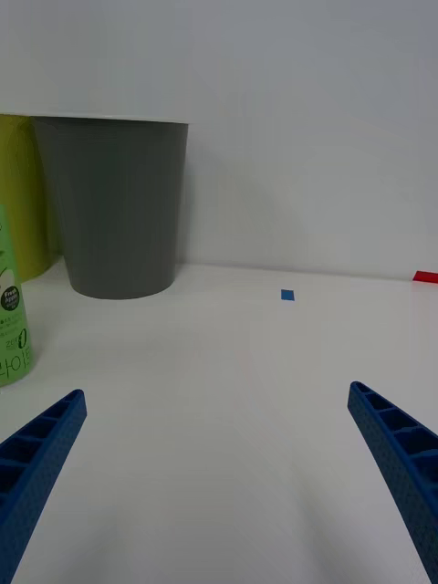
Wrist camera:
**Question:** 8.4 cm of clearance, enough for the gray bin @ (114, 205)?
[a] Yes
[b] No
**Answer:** [b]

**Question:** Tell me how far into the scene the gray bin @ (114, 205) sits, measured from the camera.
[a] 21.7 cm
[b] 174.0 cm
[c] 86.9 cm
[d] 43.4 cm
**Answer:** [d]

